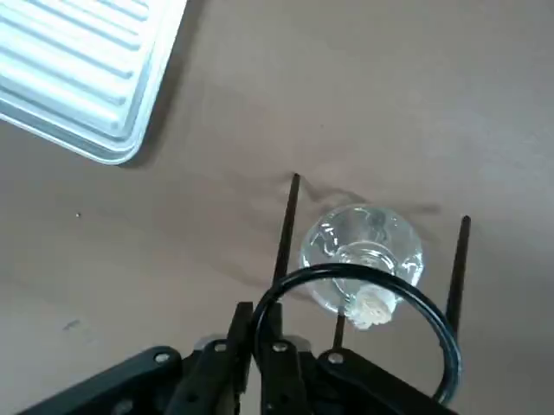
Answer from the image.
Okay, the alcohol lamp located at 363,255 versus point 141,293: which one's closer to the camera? The alcohol lamp located at 363,255.
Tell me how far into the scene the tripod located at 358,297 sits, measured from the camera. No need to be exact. 0.15 m.
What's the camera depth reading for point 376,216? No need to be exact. 0.23 m.
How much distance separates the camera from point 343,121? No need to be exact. 0.23 m.
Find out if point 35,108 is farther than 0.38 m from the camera Nope.
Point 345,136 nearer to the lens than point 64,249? Yep.
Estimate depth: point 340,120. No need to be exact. 0.23 m.
